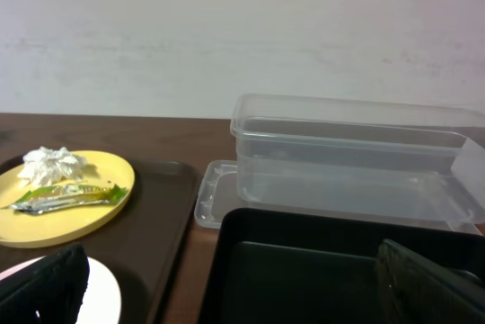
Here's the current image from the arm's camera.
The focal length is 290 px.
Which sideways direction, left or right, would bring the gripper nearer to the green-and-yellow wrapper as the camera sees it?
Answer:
Left
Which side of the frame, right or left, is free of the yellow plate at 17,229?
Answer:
Right
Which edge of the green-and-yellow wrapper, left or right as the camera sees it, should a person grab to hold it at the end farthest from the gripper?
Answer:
Left
